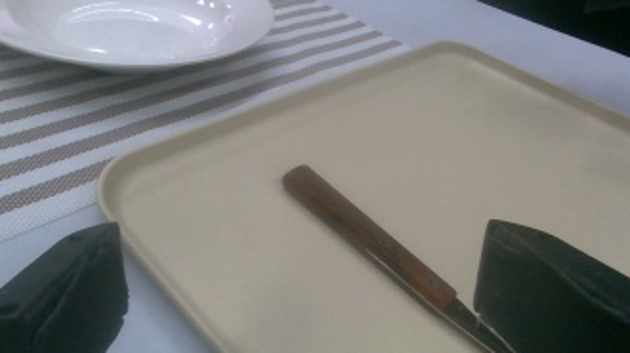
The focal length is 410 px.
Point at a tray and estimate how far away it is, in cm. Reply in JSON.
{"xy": [451, 144], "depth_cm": 27.5}
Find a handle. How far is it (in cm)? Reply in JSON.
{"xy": [308, 187], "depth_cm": 20.9}
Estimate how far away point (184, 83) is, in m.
0.281
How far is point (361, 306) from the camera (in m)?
0.173
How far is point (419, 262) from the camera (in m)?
0.185
